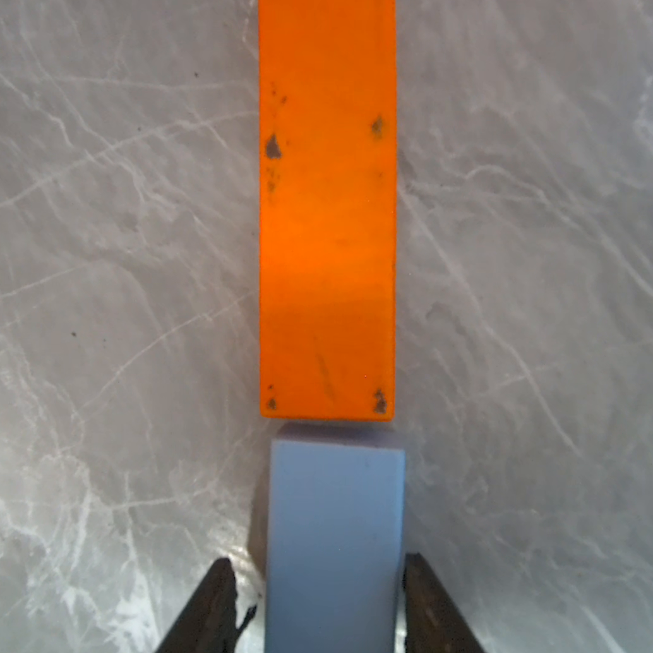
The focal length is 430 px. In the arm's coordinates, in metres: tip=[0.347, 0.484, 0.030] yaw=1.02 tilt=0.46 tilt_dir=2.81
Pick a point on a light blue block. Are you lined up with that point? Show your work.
Light blue block: at (335, 496)
Spot straight below the gripper: (324, 581)
Offset right in the picture ≈ 0.004 m
Offset up in the picture ≈ 0.020 m
Picture right, in the arm's axes = (cos(yaw), sin(yaw)) = (cos(1.02), sin(1.02)) = (0.523, 0.852)
Picture up, in the arm's axes = (-sin(yaw), cos(yaw)) = (-0.852, 0.523)
Move = offset right × picture right + offset up × picture up = 0.004 × (0.523, 0.852) + 0.020 × (-0.852, 0.523) = (-0.015, 0.014) m
Goal = tip + move = (0.347, 0.484) + (-0.015, 0.014) = (0.332, 0.498) m
Distance to move = √((-0.015)² + 0.014²) = 0.021 m
Lined up (within 0.02 m)? 0.021 ≥ 0.02, so no
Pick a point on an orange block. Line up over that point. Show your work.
Orange block: at (326, 199)
Spot straight below the gripper: (324, 581)
Offset right in the picture ≈ 0.002 m
Offset up in the picture ≈ 0.077 m
Picture right, in the arm's axes = (cos(yaw), sin(yaw)) = (cos(1.02), sin(1.02)) = (0.523, 0.852)
Picture up, in the arm's axes = (-sin(yaw), cos(yaw)) = (-0.852, 0.523)
Move = offset right × picture right + offset up × picture up = 0.002 × (0.523, 0.852) + 0.077 × (-0.852, 0.523) = (-0.065, 0.042) m
Goal = tip + move = (0.347, 0.484) + (-0.065, 0.042) = (0.282, 0.526) m
Distance to move = √((-0.065)² + 0.042²) = 0.077 m
Lined up to begin with (within 0.02 m)? 0.077 ≥ 0.02, so no
